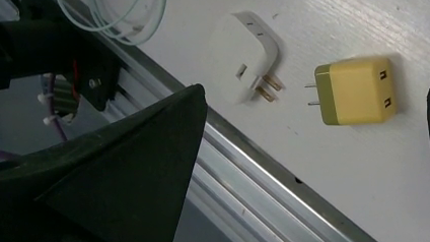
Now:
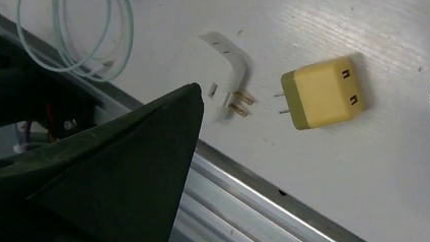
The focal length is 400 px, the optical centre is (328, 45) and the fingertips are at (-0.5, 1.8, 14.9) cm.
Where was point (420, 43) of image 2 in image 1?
out of view
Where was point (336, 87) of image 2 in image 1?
[372, 88]
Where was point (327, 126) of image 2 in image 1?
[356, 125]
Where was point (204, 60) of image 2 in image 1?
[236, 39]
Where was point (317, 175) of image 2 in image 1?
[338, 170]
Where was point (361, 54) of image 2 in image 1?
[401, 56]
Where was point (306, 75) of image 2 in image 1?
[342, 71]
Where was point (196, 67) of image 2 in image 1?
[226, 45]
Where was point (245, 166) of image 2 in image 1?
[265, 149]
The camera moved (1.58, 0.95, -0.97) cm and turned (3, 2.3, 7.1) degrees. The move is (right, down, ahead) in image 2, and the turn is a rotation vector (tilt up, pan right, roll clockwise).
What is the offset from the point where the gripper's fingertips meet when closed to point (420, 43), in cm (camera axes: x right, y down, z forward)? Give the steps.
Match in image 1: out of view, so can't triangulate
Depth ≈ 25.1 cm
Right of the camera = (x − centre x) × depth / focal length = (420 − 328) × 25.1 / 400 = 5.8 cm
Down from the camera = (y − centre y) × depth / focal length = (43 − 45) × 25.1 / 400 = -0.1 cm
From the fingertips = (right, down, depth) − fingertips = (5.8, -0.1, 25.1) − (-0.5, 1.8, 14.9) = (6.3, -1.9, 10.2) cm
Between the fingers? no
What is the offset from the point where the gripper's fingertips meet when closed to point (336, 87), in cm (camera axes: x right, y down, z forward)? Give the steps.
Match in image 1: (372, 88)
Lens distortion: small
Corrected for the turn = (372, 88) rotated by (-3, -2.3, -7.1) degrees = (362, 104)
Shift in x = 362 − 336 = 26 px
Pixels from centre = 362 − 328 = 34 px
Depth = (focal length × move right − pixels from centre × move ahead) / shift = (400 × 1.58 − 34 × (-0.97)) / 26 = (632 − (-32.98)) / 26 = 664.98 / 26 = 25.6 cm
Right of the camera = (x − centre x) × depth / focal length = (336 − 328) × 25.6 / 400 = 0.5 cm
Down from the camera = (y − centre y) × depth / focal length = (87 − 45) × 25.6 / 400 = 2.7 cm
From the fingertips = (right, down, depth) − fingertips = (0.5, 2.7, 25.6) − (-0.5, 1.8, 14.9) = (1.0, 0.9, 10.7) cm
Between the fingers? no
